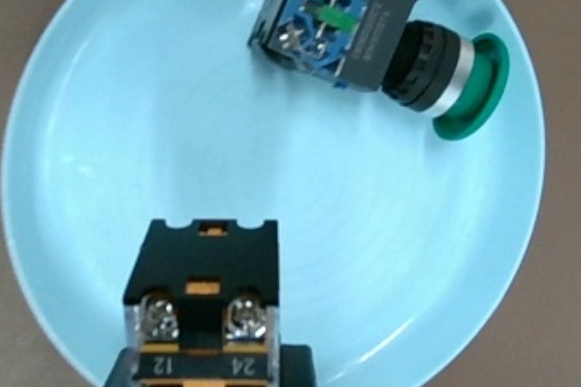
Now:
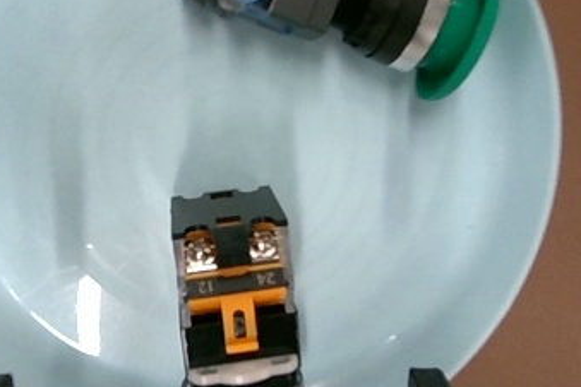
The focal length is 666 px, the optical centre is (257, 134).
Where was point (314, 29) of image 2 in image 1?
[369, 87]
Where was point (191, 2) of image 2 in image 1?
[260, 56]
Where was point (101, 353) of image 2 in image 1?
hidden
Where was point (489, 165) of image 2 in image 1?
[485, 187]
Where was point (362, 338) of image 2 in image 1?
[381, 326]
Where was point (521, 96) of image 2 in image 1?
[514, 135]
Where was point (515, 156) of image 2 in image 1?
[506, 181]
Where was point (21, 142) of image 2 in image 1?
[115, 170]
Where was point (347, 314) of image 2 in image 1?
[369, 307]
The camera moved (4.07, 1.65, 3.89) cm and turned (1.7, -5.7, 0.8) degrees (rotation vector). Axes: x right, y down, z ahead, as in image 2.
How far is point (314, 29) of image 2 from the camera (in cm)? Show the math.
Same point in image 1: (369, 87)
Lens distortion: small
Without the rotation = (369, 87) rotated by (-1.7, 5.7, -0.8) degrees = (438, 104)
Disparity in x = 438 − 314 = 124 px
Pixels from centre = 438 − 257 = 181 px
Depth = (focal length × move right − pixels from centre × move ahead) / disparity = (666 × 4.07 − 181 × 3.89) / 124 = (2710.62 − 704.09) / 124 = 2006.53 / 124 = 16.2 cm
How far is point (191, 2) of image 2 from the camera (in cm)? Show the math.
Same point in image 1: (260, 56)
Lens distortion: small
Without the rotation = (260, 56) rotated by (-1.7, 5.7, -0.8) degrees = (325, 75)
Disparity in x = 325 − 191 = 134 px
Pixels from centre = 325 − 257 = 68 px
Depth = (focal length × move right − pixels from centre × move ahead) / disparity = (666 × 4.07 − 68 × 3.89) / 134 = (2710.62 − 264.52) / 134 = 2446.1 / 134 = 18.3 cm
